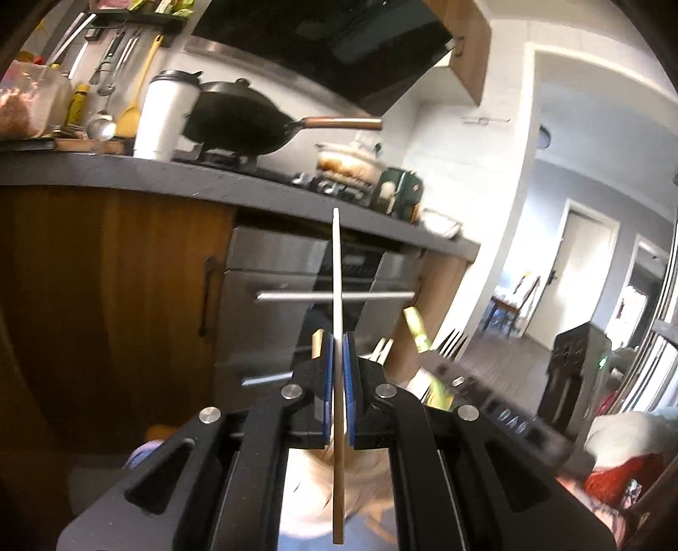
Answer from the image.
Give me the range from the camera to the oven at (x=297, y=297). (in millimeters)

489 millimeters

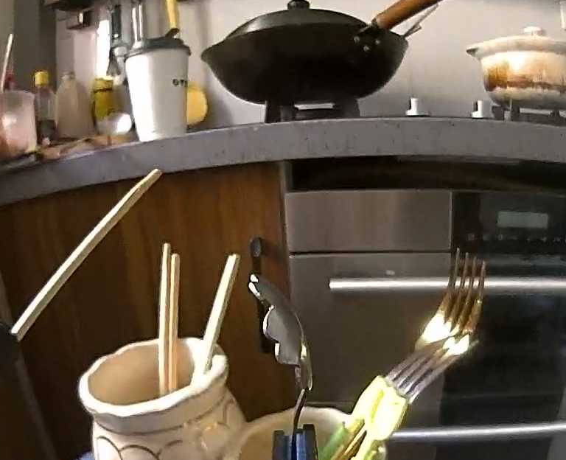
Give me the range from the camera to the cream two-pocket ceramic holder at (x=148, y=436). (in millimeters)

194 millimeters

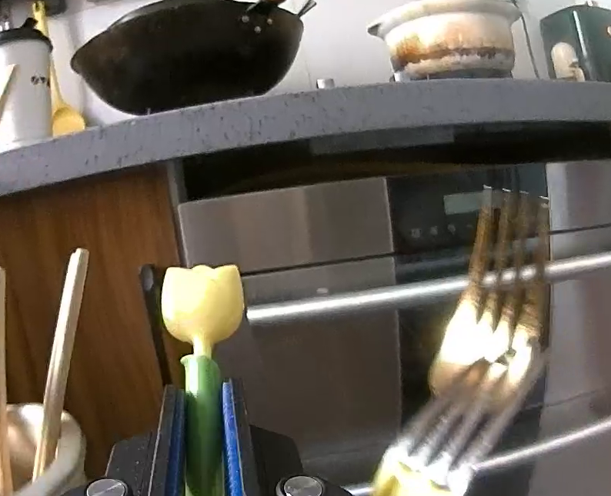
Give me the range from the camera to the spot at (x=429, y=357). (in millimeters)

482 millimeters

